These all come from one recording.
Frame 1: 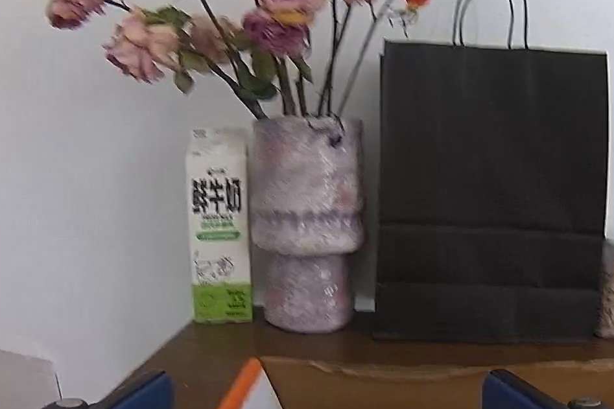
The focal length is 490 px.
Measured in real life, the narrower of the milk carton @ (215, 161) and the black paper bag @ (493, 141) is the milk carton.
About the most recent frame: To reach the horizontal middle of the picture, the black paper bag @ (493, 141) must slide left.
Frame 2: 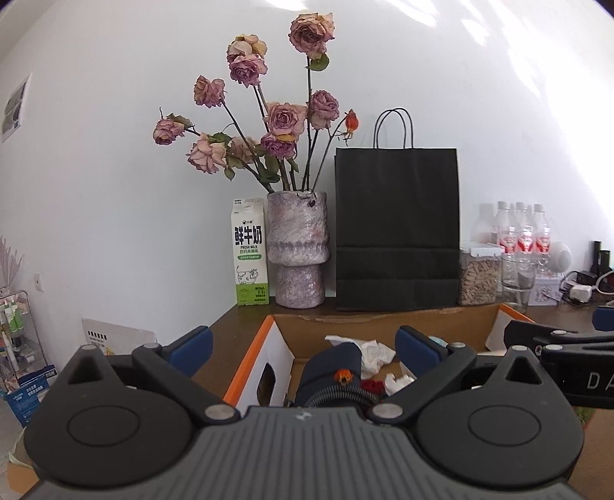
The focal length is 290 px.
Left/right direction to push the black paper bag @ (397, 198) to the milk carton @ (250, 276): left.
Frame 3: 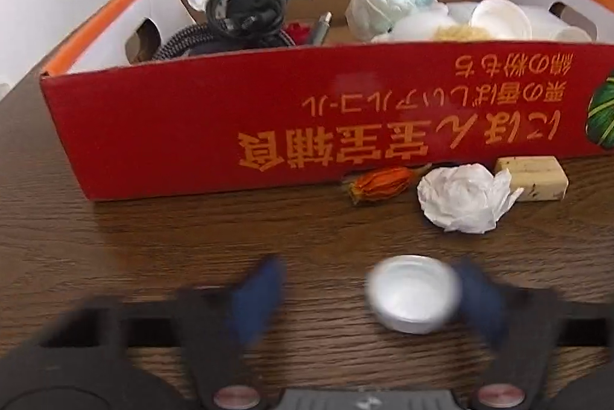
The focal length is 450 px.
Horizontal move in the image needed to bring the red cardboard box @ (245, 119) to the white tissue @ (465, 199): right.
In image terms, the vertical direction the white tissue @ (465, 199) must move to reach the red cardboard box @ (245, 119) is up.
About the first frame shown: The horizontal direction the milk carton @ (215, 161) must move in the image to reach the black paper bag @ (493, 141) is right.
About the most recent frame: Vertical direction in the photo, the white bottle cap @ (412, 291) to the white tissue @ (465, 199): up.
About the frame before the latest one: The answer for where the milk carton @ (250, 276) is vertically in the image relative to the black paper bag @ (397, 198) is down.
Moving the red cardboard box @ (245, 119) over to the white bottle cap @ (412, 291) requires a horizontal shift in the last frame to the right.
